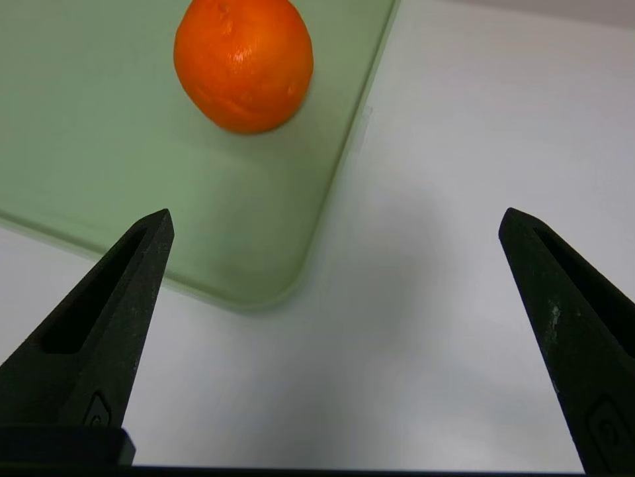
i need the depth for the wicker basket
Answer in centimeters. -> no wicker basket visible
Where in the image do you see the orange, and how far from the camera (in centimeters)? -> [243, 63], 20.0 centimeters
